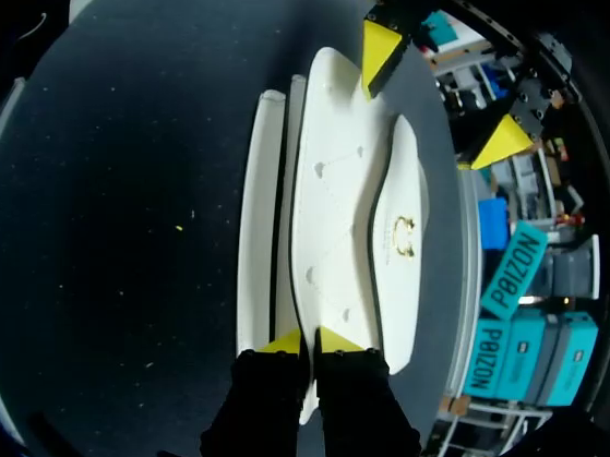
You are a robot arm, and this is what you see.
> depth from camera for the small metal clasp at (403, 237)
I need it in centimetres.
14.7 centimetres
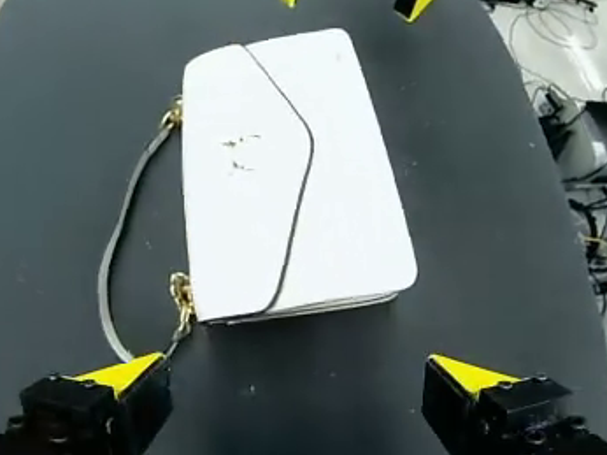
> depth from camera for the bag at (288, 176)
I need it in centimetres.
23.1 centimetres
